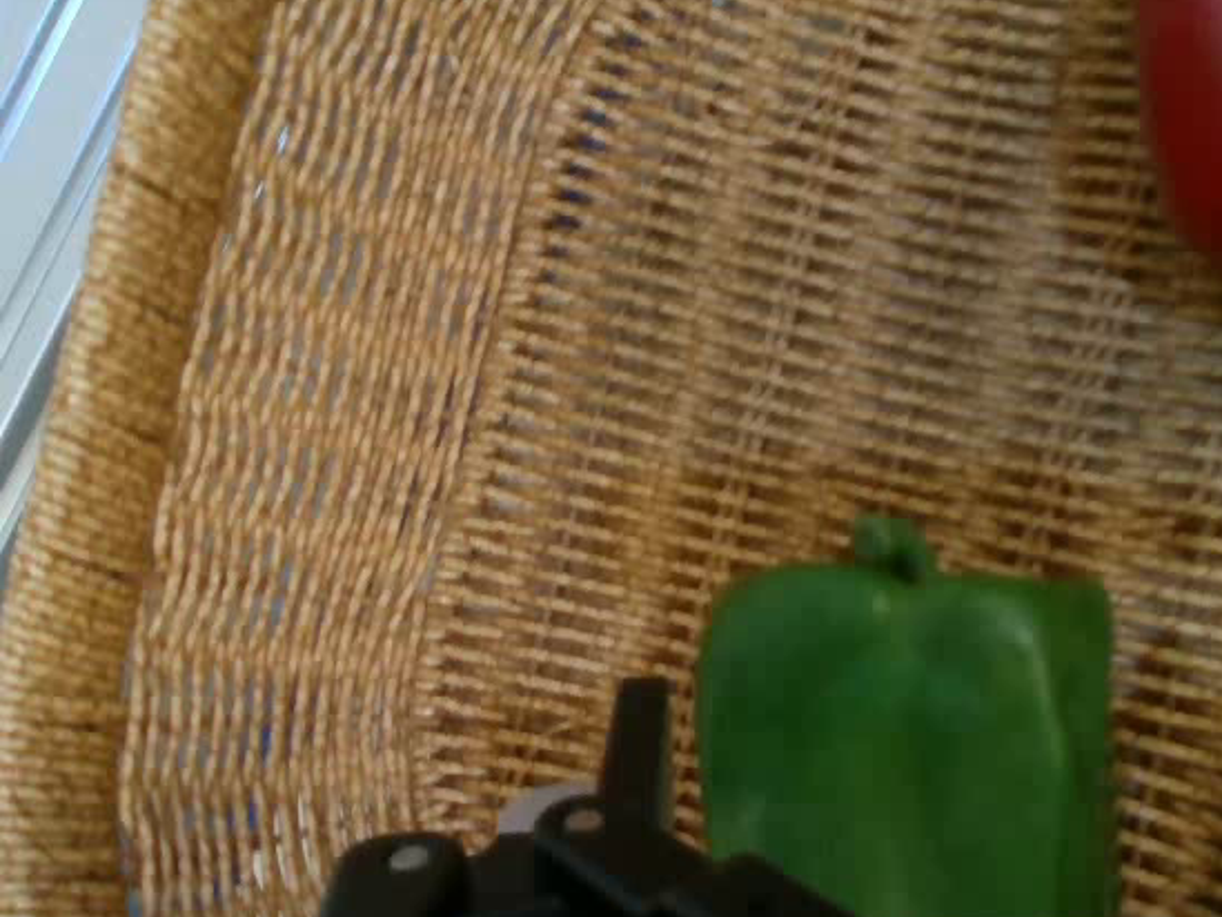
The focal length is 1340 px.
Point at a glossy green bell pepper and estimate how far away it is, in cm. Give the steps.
Pixel: (902, 717)
Edge pixels: (697, 732), (1109, 722)
Apparent span = √((1109 − 697)² + (732 − 722)²) = 412 px
Real span ≈ 6.5 cm
Distance from the camera = focal length × real span ÷ apparent span = 1340 × 6.5 ÷ 412 = 21.1 cm
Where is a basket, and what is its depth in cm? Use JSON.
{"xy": [530, 294], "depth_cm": 28.5}
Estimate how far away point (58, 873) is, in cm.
23.9
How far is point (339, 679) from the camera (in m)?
0.276
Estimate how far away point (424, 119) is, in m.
0.277
